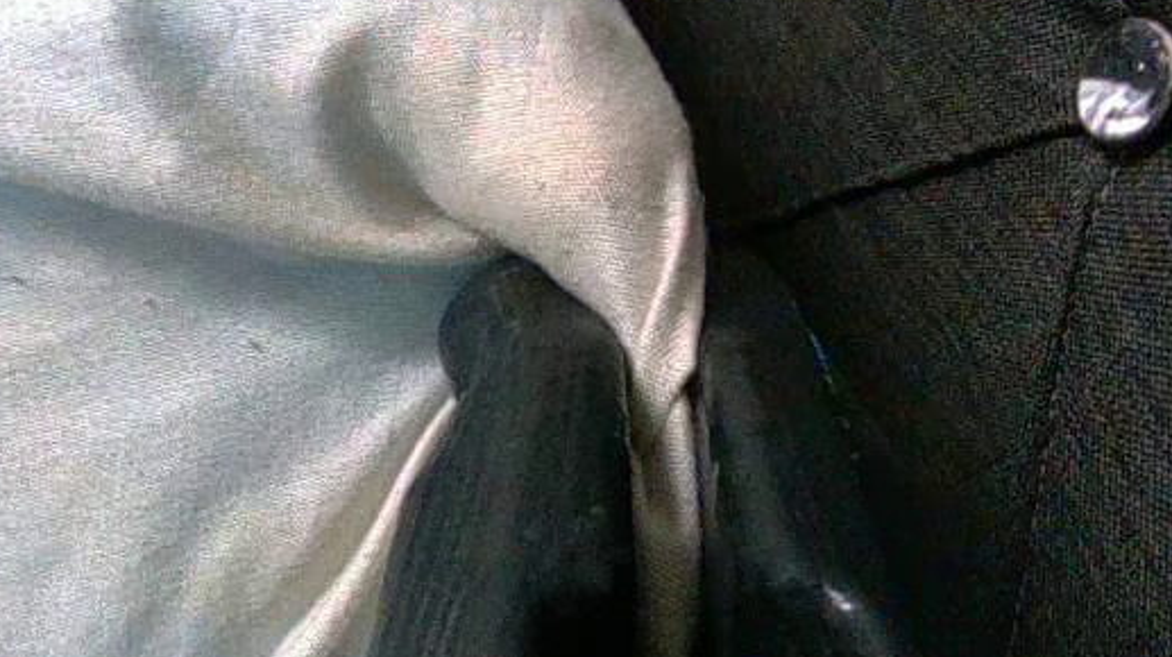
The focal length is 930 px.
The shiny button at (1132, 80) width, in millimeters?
10 mm
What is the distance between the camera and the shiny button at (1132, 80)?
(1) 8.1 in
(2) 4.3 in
2
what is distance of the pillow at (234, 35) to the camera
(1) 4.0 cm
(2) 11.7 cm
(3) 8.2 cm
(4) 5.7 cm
3
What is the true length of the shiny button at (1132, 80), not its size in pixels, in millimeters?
15 mm
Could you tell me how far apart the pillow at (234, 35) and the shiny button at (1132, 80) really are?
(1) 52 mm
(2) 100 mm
2
